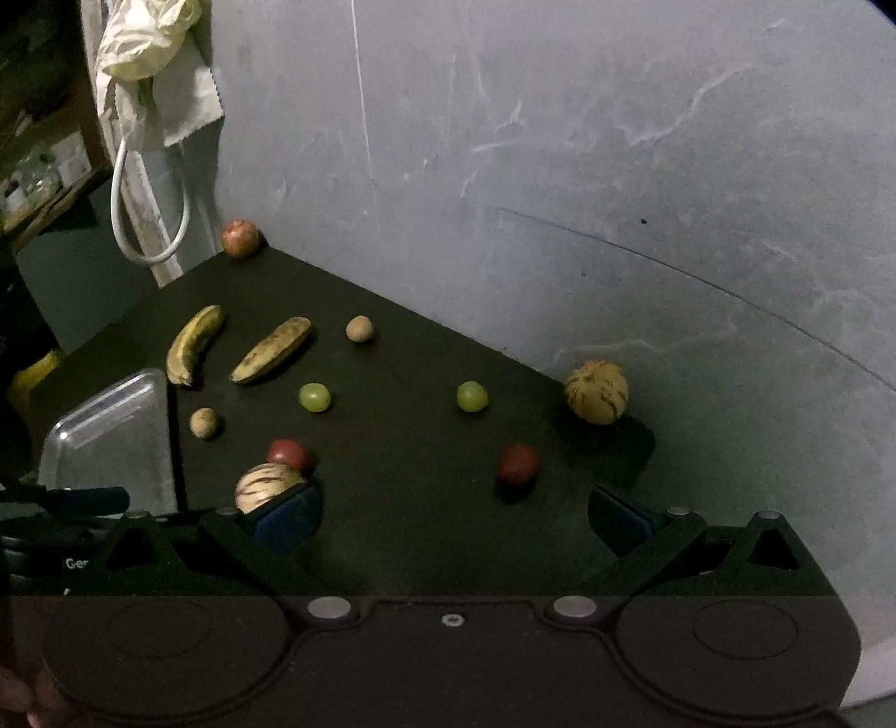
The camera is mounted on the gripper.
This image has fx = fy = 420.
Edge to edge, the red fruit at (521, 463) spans 3.0 cm.
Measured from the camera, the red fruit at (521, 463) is 28.9 cm away.
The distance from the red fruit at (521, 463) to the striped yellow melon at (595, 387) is 8.3 cm.
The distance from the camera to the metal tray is 33.9 cm.
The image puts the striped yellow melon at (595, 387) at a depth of 30.7 cm.
